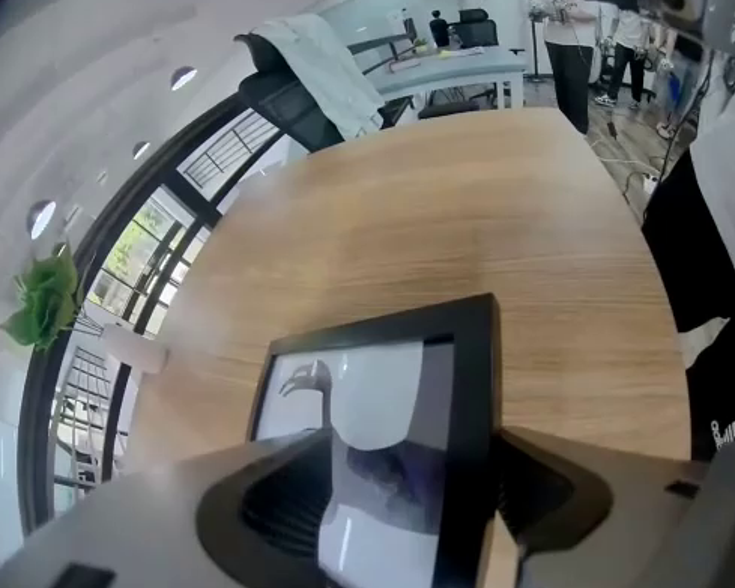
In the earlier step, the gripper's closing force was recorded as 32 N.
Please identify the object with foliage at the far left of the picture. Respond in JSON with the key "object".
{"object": "green leafy plant"}

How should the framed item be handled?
Grip the frame's edges gently and keep it level.

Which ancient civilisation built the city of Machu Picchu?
Machu Picchu was built by the Inca civilisation.

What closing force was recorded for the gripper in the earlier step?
32 N.

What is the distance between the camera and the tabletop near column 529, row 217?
roughly 18.1 centimetres

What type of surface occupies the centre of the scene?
A light wood-grain tabletop.

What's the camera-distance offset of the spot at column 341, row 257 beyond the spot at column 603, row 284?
roughly 14.5 centimetres

